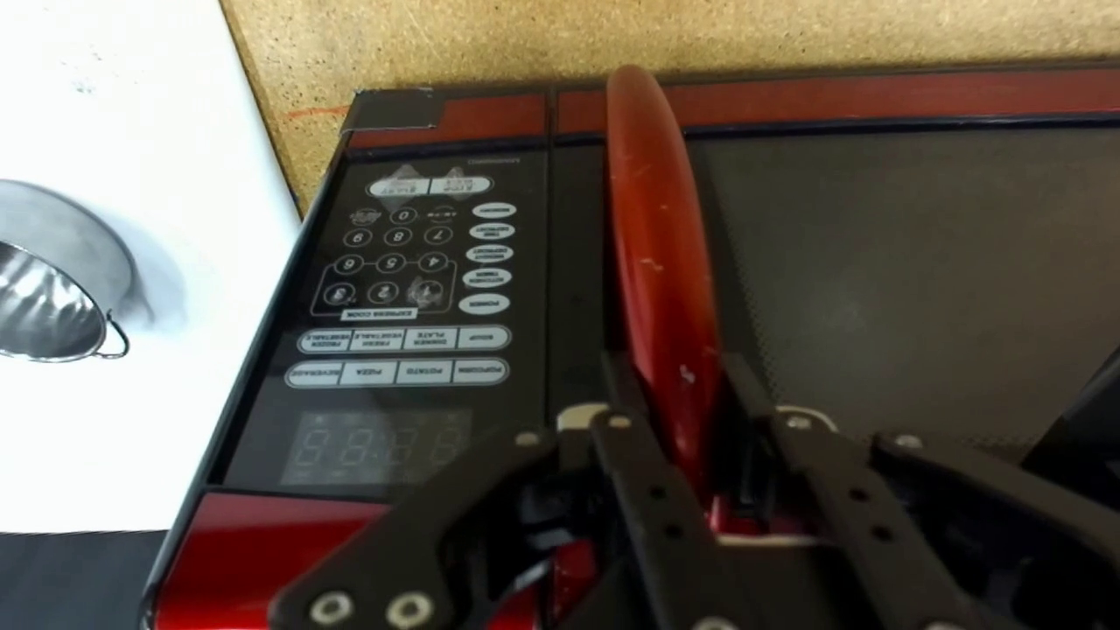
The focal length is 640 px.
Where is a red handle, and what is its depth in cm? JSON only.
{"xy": [657, 235], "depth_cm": 17.2}
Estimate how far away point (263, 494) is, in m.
0.168
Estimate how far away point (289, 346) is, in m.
0.212
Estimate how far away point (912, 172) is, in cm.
26.5
